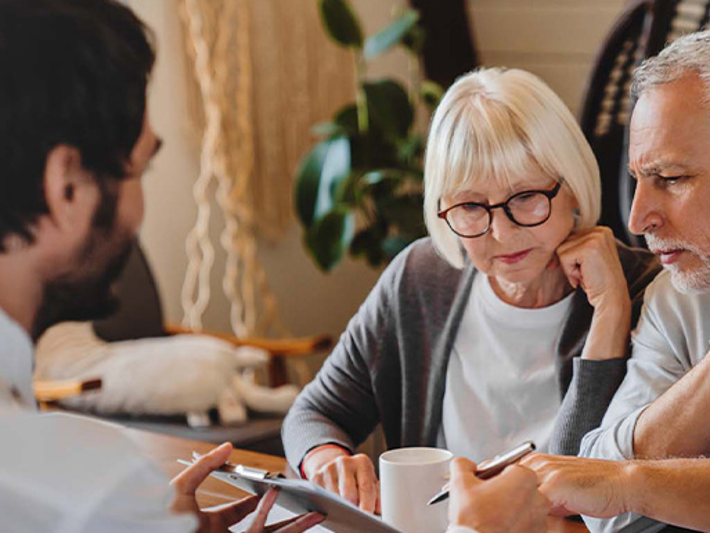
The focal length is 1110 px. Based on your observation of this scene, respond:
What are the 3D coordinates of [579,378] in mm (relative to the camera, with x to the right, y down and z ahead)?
(327, 164, 1629)

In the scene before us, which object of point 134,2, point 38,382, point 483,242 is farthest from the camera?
point 134,2

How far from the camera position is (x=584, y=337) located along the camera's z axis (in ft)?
5.68

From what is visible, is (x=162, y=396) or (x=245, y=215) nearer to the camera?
(x=162, y=396)

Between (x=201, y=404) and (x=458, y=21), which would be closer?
(x=201, y=404)

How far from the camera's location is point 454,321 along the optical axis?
1854mm

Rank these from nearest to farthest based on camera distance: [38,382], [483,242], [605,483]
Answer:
[605,483] → [483,242] → [38,382]

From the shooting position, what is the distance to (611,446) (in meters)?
1.53

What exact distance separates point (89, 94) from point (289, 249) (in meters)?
3.48

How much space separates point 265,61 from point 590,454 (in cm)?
285

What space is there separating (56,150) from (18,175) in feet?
0.12

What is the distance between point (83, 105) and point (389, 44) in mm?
2799

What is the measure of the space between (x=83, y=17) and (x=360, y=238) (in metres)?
2.98

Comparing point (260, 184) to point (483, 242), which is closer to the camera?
point (483, 242)

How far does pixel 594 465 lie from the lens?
4.49ft

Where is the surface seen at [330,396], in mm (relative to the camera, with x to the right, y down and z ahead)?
(-44, 229, 1953)

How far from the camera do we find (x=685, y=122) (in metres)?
1.55

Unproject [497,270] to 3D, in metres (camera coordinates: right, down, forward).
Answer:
(0.22, 0.01, 1.74)

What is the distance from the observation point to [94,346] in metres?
3.20

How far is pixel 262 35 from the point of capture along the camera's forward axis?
414cm

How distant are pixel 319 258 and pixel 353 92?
1.01 metres

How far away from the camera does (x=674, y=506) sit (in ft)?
4.41

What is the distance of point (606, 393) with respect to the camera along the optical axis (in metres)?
1.62
